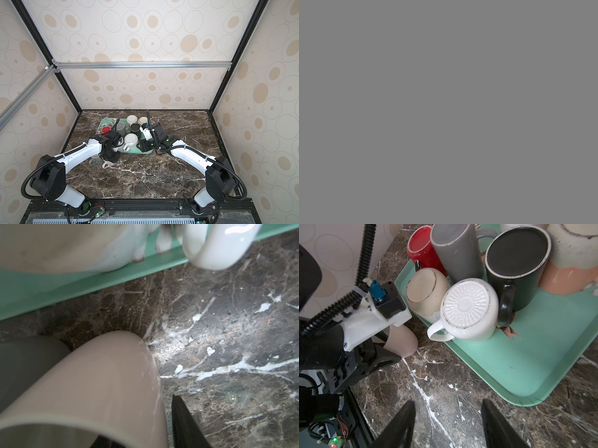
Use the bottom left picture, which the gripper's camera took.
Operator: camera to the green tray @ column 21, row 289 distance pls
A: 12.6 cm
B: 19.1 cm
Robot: A: 12.6 cm
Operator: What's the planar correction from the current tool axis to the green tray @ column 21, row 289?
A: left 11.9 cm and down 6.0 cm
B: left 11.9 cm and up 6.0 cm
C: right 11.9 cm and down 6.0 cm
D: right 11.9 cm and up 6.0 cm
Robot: B: left 11.9 cm and up 6.0 cm
